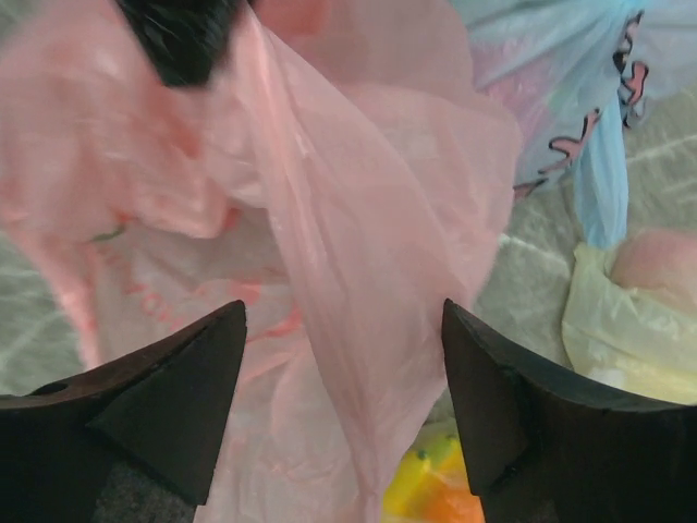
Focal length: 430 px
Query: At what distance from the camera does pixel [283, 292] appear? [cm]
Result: 32.2 centimeters.
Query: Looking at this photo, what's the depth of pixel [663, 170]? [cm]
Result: 42.7 centimeters.
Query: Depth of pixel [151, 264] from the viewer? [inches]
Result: 11.9 inches.
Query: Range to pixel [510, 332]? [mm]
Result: 410 millimeters.
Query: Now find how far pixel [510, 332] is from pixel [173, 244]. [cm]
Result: 30.8 centimeters.
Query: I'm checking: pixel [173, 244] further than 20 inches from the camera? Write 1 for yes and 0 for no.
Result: 0
